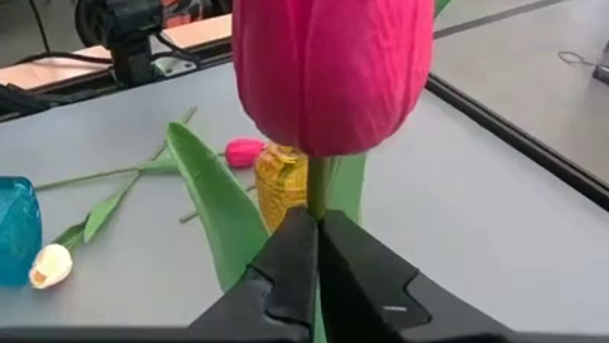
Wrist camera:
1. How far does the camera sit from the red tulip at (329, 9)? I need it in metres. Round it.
0.08 m, roughly.
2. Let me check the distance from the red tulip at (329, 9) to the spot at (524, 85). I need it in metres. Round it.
It comes to 2.51 m.
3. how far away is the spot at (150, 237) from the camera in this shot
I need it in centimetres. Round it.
Estimated at 49 cm.
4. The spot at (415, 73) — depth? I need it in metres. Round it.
About 0.09 m from the camera.
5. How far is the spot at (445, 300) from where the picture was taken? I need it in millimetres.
The spot at (445, 300) sits about 68 mm away.
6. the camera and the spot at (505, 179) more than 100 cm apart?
no
